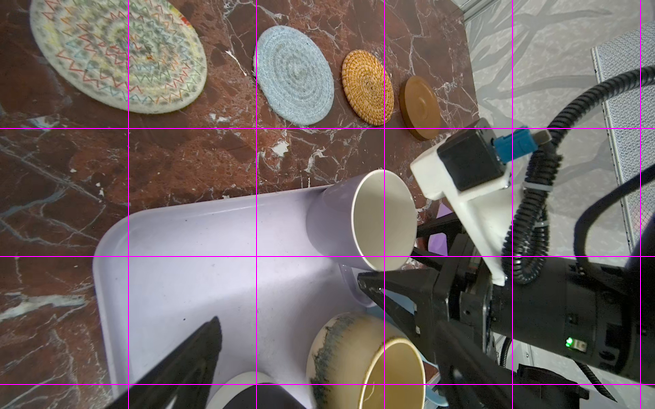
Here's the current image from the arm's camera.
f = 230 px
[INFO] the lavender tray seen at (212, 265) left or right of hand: Left
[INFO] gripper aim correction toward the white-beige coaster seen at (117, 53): Left 159 millimetres, up 105 millimetres
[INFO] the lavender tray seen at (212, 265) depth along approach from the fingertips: 98 millimetres
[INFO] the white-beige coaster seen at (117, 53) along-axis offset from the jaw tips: 147 millimetres
